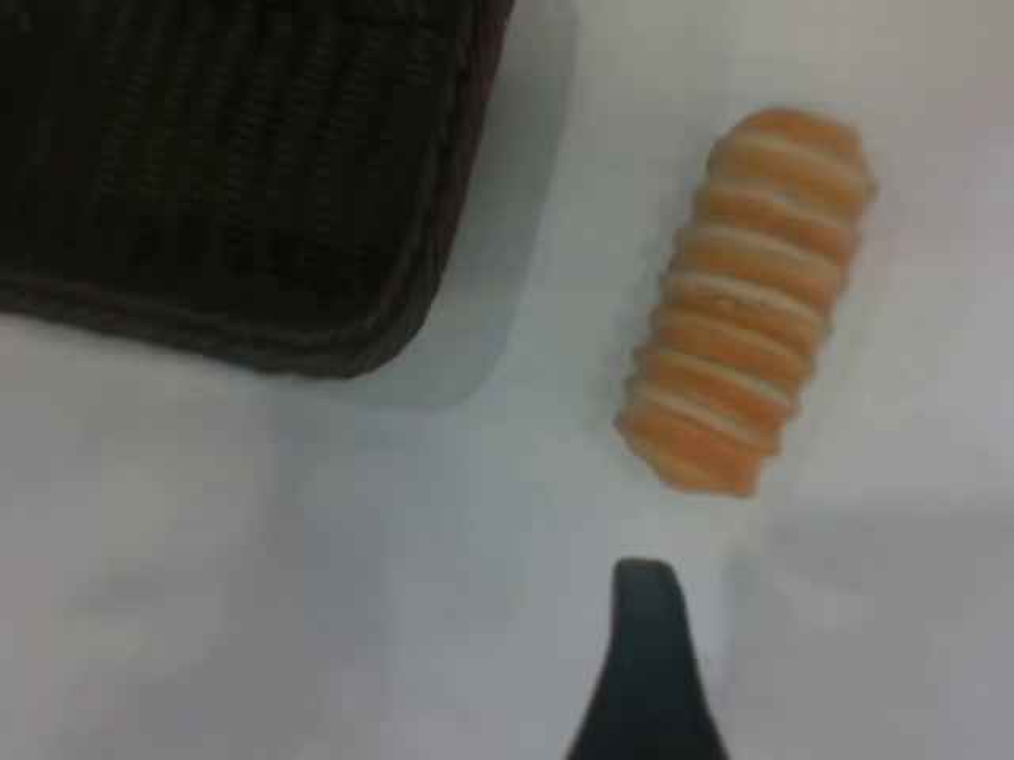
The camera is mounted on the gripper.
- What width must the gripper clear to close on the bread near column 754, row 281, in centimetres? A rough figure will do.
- 6 cm.
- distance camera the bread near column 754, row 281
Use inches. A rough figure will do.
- 13 in.
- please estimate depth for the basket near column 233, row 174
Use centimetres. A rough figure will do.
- 44 cm.
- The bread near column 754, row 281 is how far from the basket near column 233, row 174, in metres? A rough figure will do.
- 0.24 m.
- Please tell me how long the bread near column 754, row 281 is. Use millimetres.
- 149 mm.
